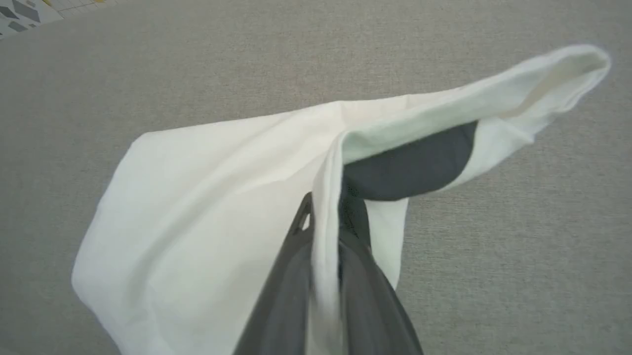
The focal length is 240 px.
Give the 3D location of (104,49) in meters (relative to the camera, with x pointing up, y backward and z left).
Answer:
(0.167, -0.301, 0.273)

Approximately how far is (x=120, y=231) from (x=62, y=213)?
0.09m

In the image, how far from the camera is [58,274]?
0.20 metres

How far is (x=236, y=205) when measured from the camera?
0.588ft

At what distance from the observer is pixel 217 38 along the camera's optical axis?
26.4 centimetres

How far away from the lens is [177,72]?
0.25 metres

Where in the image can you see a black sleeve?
(410, 167)

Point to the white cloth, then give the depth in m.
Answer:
(207, 196), 0.184 m

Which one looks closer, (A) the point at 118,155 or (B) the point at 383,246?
(B) the point at 383,246

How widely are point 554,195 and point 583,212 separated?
2.0 centimetres

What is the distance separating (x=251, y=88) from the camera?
8.89 inches

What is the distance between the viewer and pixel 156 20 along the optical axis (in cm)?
30.3

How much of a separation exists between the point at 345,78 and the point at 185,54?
0.18 meters

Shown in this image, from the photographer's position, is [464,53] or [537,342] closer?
[537,342]

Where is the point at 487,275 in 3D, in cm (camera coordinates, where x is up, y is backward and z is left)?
(-6.1, -14.9, -10.8)

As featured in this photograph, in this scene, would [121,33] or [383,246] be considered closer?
[383,246]

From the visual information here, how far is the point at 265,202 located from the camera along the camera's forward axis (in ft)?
0.57

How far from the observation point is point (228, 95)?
8.97 inches

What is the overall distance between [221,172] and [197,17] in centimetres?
22.9
